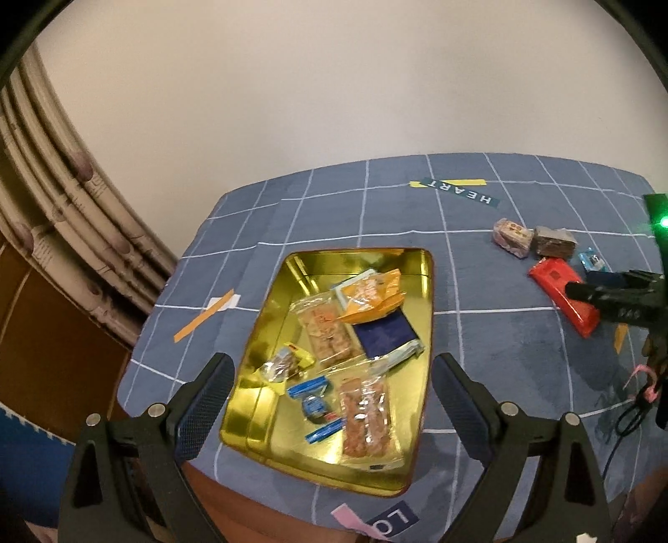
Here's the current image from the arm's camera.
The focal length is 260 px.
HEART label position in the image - (459,192)
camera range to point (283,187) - 536 mm.
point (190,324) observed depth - 372 mm.
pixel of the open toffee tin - No open toffee tin in this image.
